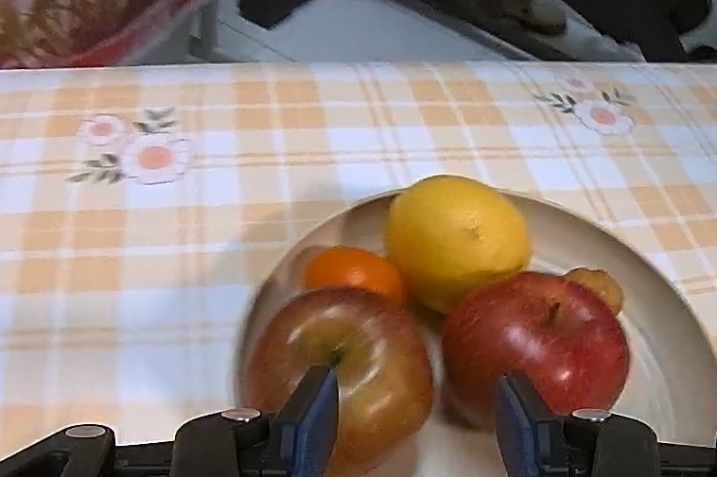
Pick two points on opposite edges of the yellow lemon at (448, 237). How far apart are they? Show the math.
Actual size ≈ 5.2 cm
Endpoints: (397, 267), (512, 201)
Apparent size = sqrt((512 - 397)^2 + (267 - 201)^2) = 133 px
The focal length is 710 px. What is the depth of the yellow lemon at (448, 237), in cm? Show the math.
Depth = focal length * actual size / apparent size = 710 * 5.2 / 133 = 27.8 cm
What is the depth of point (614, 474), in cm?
8.7
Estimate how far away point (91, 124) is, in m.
0.35
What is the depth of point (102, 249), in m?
0.30
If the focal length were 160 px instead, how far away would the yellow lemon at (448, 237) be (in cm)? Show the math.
Depth = focal length * actual size / apparent size = 160 * 5.2 / 133 = 6.3 cm
